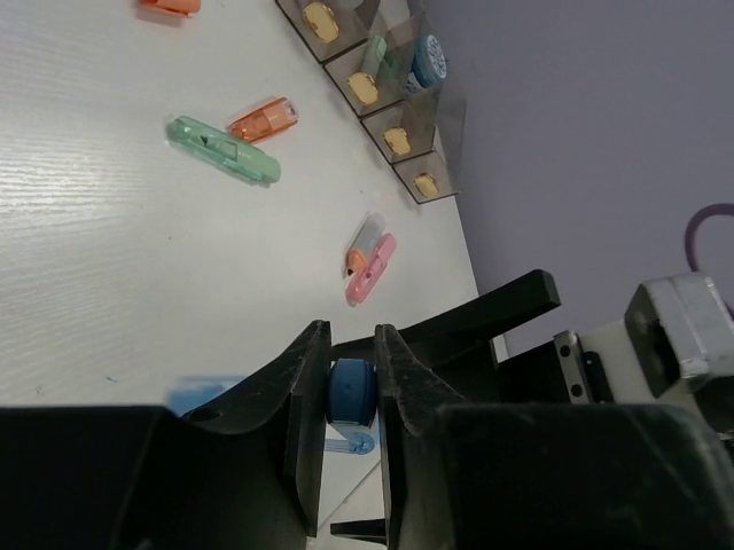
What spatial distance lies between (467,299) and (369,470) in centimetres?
37.8

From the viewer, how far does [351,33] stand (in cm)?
46.0

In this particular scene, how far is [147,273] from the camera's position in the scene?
0.933ft

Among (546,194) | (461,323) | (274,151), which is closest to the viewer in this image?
(461,323)

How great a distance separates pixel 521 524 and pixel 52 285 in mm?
275

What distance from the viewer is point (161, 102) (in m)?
0.314

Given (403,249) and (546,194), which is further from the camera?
(546,194)

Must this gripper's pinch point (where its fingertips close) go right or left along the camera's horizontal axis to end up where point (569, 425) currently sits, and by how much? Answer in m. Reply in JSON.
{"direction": "right", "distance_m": 0.021}

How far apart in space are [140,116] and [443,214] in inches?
19.76

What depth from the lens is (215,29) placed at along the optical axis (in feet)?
1.211

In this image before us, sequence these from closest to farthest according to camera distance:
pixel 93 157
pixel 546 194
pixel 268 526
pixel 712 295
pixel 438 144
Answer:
pixel 268 526, pixel 712 295, pixel 93 157, pixel 438 144, pixel 546 194

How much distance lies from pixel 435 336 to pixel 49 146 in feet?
0.779

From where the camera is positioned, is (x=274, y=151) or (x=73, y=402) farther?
(x=274, y=151)

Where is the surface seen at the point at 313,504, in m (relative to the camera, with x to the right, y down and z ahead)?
(-0.012, 0.046, 0.092)

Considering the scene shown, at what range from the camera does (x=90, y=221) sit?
0.260 meters

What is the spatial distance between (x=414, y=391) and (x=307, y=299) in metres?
0.330

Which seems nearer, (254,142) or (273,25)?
(254,142)

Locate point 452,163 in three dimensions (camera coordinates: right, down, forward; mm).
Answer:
(118, -170, 645)

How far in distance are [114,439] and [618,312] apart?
0.824 meters

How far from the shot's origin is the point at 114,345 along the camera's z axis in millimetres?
259

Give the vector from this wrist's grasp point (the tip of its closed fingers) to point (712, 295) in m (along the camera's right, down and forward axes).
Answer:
(0.135, -0.011, 0.018)

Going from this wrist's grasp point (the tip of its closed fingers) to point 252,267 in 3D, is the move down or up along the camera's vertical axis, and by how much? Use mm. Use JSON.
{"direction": "up", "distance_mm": 27}

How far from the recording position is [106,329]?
0.257 metres

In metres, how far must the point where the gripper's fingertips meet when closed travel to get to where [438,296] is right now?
0.516

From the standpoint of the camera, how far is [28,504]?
0.101 feet

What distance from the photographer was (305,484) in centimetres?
8.4

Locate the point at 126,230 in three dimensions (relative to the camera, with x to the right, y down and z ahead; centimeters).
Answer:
(-15.1, -3.2, 27.7)
